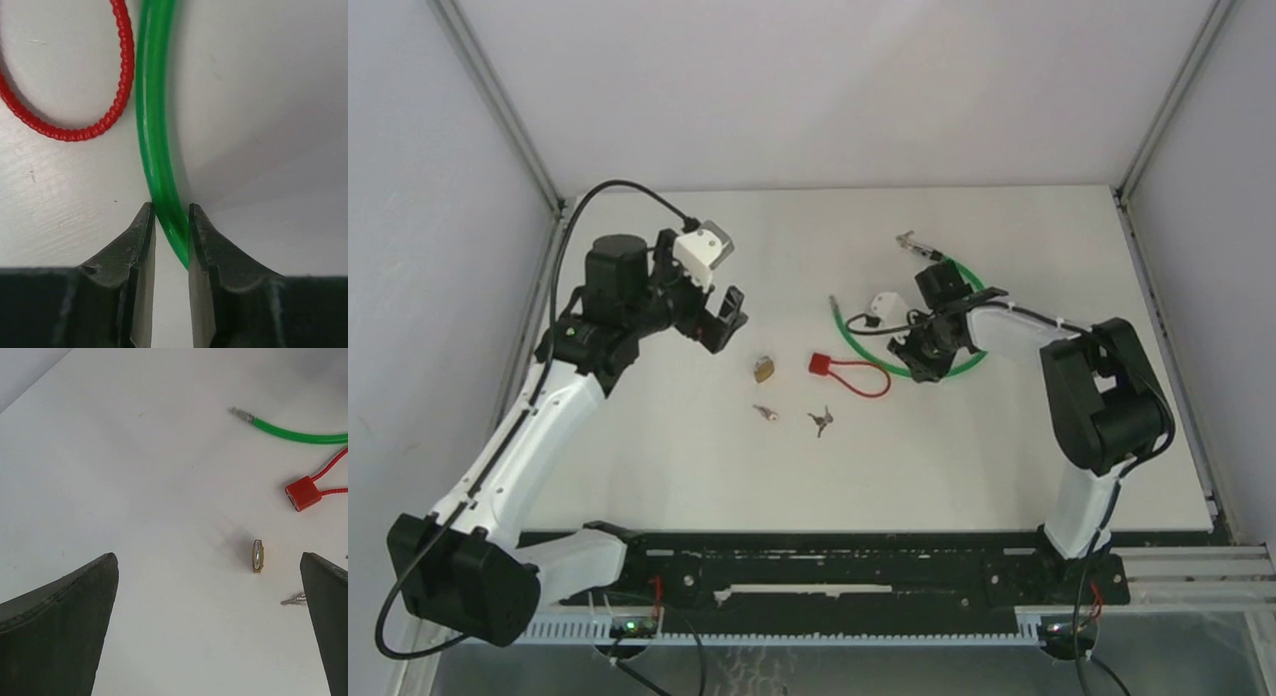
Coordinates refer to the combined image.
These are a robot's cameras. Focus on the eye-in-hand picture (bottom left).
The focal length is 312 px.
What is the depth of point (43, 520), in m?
0.431
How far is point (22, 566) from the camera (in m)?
0.420
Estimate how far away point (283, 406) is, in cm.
41.5
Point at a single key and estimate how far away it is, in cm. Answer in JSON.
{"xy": [295, 600], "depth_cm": 35.9}
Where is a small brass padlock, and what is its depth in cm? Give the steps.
Location: (257, 555)
Edges: (258, 539), (258, 572)
Size in the image = 572 − 539 = 33 px
True size ≈ 3.7 cm
Distance = focal length × true size ÷ size in the image = 312 × 3.7 ÷ 33 = 35.0 cm
